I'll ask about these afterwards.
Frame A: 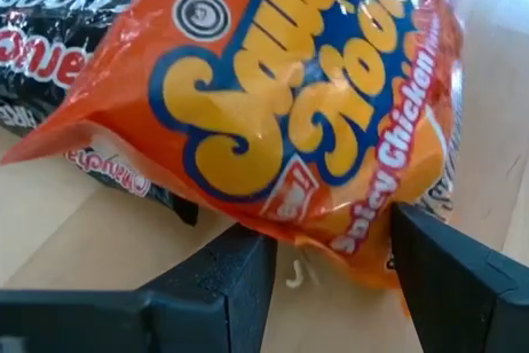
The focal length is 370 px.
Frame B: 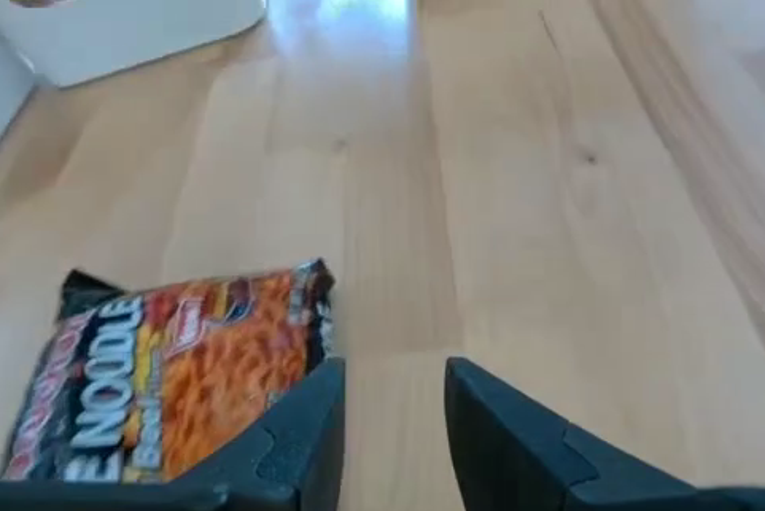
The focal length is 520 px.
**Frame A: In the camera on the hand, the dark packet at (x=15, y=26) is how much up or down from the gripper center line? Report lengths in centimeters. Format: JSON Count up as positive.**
{"up_cm": 5.2}

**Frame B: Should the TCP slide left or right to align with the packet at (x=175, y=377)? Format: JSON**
{"value": "left"}

